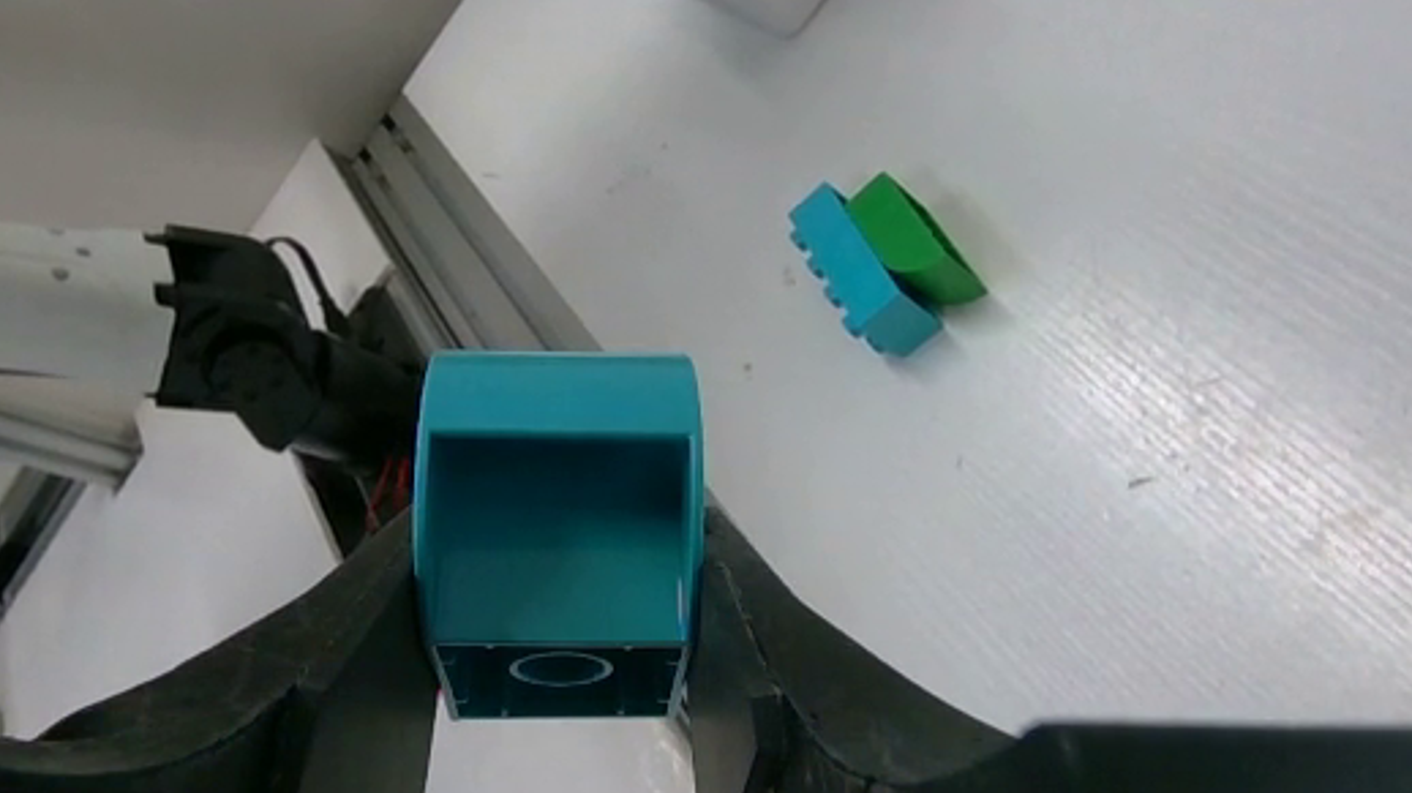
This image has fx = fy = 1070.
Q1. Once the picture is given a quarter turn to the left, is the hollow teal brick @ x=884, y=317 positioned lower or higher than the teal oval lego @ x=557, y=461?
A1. higher

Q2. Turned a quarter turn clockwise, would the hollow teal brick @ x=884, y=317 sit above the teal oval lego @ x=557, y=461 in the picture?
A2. no

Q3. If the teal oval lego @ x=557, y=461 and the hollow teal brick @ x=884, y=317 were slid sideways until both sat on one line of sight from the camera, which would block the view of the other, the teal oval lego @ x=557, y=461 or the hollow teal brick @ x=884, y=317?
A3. the teal oval lego

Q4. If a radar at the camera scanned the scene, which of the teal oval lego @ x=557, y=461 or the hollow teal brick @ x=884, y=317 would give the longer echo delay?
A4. the hollow teal brick

